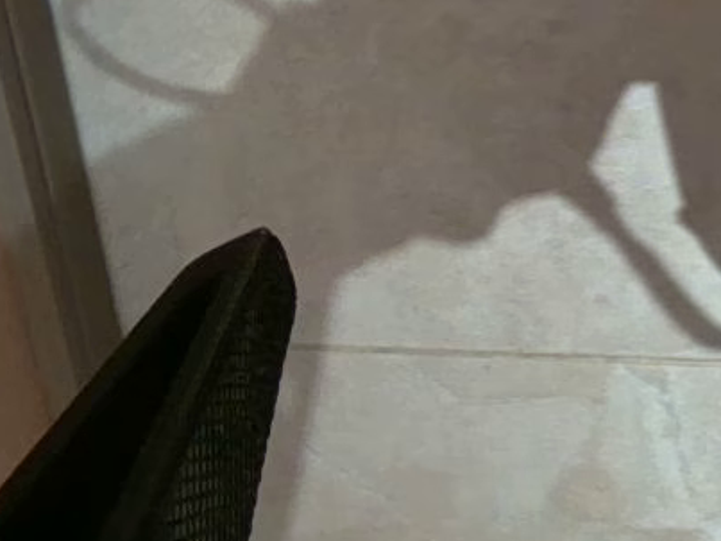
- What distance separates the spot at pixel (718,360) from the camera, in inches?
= 17.5
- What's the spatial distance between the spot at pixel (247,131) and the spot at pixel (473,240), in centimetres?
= 9.6
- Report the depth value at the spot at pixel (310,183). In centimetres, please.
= 47.0
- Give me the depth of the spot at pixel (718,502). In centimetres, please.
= 46.9
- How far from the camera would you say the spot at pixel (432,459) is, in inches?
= 19.7
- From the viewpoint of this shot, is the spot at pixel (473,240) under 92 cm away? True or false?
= True
